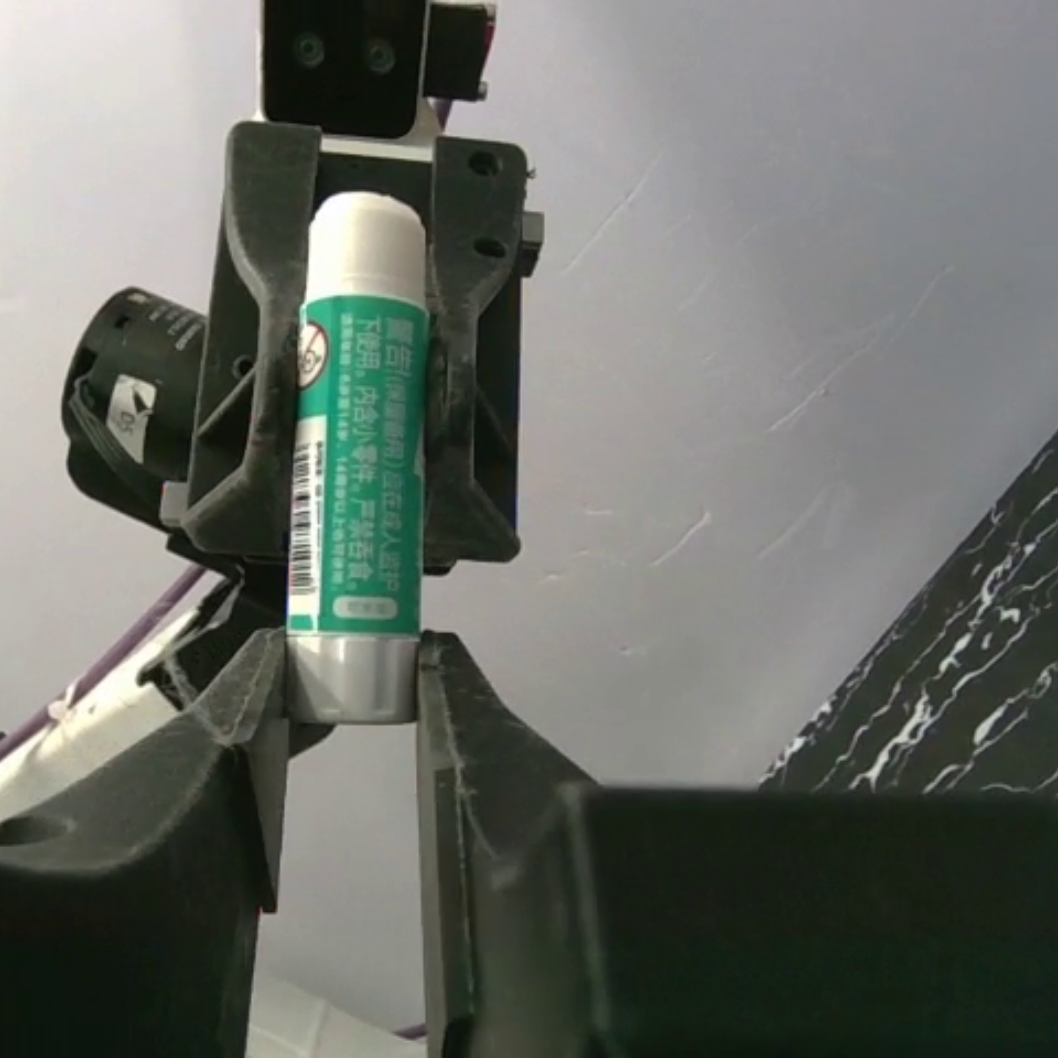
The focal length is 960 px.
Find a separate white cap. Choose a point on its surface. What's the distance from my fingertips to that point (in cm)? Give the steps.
Where the fingertips would meet: at (354, 652), depth ≈ 14.9 cm
Separate white cap: at (366, 258), depth ≈ 13.7 cm
Forward = object depth - fingertip depth = 13.7 - 14.9 = -1.2 cm
Right of the fingertips ≈ 0.2 cm
Down from the fingertips ≈ -5.8 cm
Straight-line distance = √(forward² + right² + down²) = √((-1.2)² + 0.2² + (-5.8)²) = 5.9 cm
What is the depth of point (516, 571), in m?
0.733
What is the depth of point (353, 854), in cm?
80.2
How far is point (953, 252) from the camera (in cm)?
65.6
